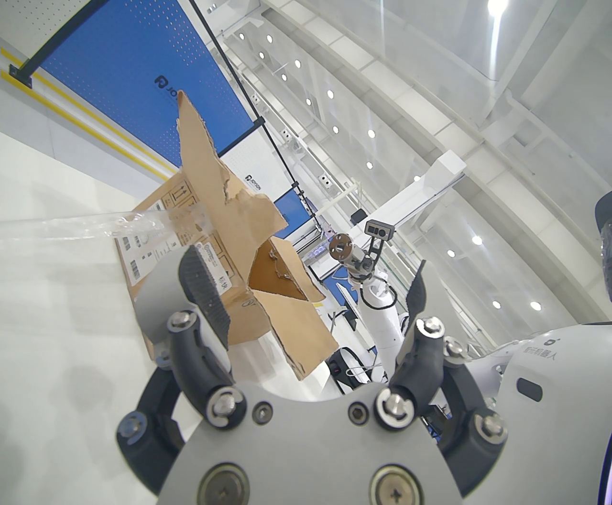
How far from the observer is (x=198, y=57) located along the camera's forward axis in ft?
5.478

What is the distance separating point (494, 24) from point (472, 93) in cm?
116.2

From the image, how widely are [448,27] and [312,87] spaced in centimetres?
385.9

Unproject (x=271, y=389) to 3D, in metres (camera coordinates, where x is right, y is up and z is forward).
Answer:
(-0.086, -0.295, 0.482)

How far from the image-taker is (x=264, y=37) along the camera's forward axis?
664.7 cm

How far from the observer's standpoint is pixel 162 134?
2.016 meters

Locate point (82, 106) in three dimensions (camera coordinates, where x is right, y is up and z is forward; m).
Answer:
(-1.684, 1.074, 1.531)

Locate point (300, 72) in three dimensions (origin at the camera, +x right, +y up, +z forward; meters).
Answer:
(-0.316, 5.302, 6.523)

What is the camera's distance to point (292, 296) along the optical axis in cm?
57.3

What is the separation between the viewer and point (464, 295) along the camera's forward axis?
6292 millimetres

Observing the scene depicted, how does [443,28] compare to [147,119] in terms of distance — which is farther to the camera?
[443,28]

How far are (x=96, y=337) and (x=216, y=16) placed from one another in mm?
8918

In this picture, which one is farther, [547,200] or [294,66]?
[294,66]

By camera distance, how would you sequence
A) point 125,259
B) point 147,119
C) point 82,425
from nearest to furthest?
point 82,425 < point 125,259 < point 147,119

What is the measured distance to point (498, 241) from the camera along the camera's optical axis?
493.2 centimetres

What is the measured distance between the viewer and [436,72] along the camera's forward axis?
4.328m

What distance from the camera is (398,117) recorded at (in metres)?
5.269

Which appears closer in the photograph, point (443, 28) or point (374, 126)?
point (443, 28)

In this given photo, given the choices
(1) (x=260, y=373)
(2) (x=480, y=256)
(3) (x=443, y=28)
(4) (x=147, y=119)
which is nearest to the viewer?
(1) (x=260, y=373)

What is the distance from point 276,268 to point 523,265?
20.303 ft

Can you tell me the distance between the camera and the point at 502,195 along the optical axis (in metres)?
4.249

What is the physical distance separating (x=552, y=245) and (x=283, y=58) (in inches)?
326.05

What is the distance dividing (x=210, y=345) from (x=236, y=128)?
2763 millimetres
